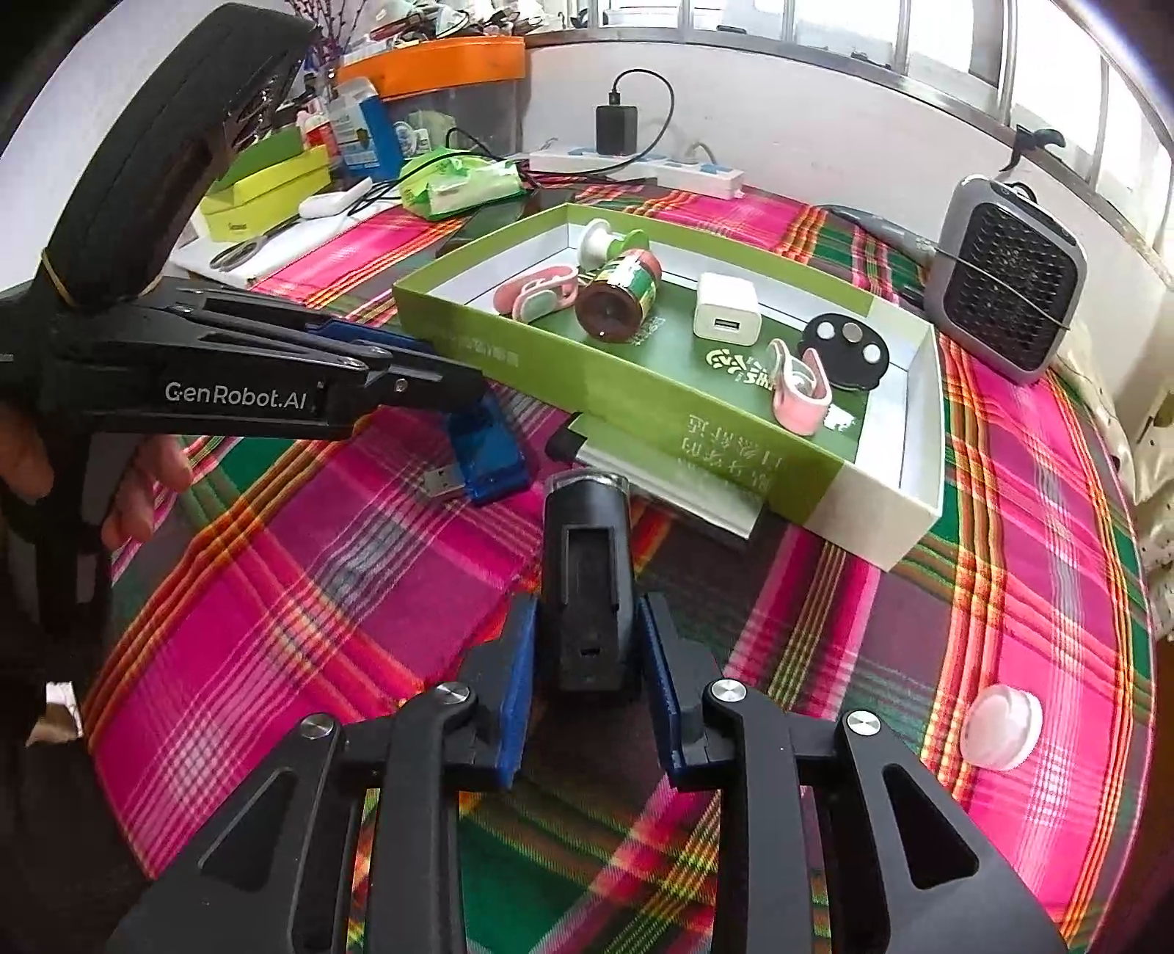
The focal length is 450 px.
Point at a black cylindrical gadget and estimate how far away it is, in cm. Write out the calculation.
Location: (588, 566)
Endpoints: (541, 581), (633, 583)
Size in pixels = √((633 - 541)² + (583 - 581)²) = 92 px
Real size ≈ 2.3 cm
Distance from the camera = focal length · real size / size in pixels = 450 · 2.3 / 92 = 11.2 cm
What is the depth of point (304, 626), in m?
0.124
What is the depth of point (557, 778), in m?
0.100
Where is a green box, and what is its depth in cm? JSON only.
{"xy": [660, 419], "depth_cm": 14.8}
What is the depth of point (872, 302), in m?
0.191
